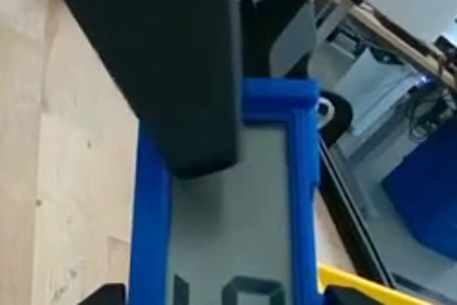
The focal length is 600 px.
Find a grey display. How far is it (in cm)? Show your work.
Pixel: (230, 276)
Edges: (169, 247), (290, 247)
Apparent size = 290 - 169 = 121 px
Actual size ≈ 2.1 cm
Depth = focal length * actual size / apparent size = 600 * 2.1 / 121 = 10.4 cm
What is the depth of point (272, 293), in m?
0.099
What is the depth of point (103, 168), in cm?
41.3
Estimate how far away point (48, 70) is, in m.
0.459
